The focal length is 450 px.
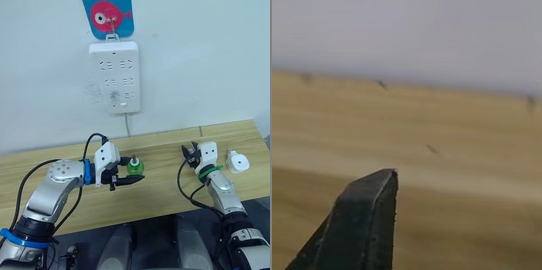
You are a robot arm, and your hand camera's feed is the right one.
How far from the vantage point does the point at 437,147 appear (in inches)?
8.30

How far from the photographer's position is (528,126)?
0.704 ft

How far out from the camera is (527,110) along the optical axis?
0.222 metres

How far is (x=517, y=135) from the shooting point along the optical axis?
0.692ft

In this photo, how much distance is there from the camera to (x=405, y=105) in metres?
0.234

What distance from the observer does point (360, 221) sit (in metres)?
0.073

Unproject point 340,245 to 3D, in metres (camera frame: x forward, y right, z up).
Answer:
(0.069, -0.010, -0.017)

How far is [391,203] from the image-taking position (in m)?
0.090

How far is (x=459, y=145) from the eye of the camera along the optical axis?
0.210m

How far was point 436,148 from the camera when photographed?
210mm

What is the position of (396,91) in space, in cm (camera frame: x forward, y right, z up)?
(24.2, -0.5, 2.3)
